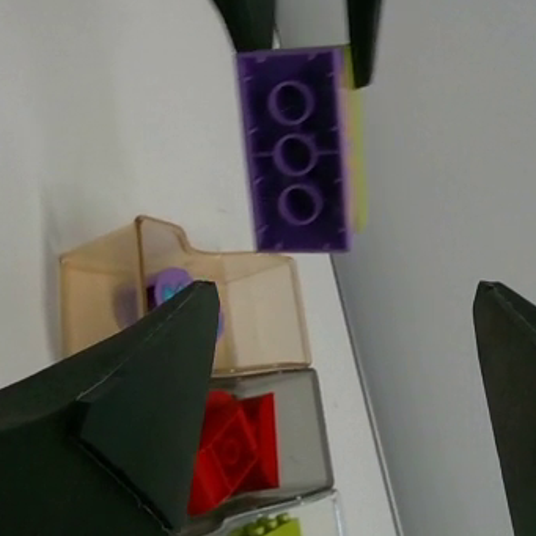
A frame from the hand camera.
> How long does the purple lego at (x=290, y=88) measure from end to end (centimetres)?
6
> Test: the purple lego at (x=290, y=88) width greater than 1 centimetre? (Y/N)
Y
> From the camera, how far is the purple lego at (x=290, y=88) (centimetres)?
19
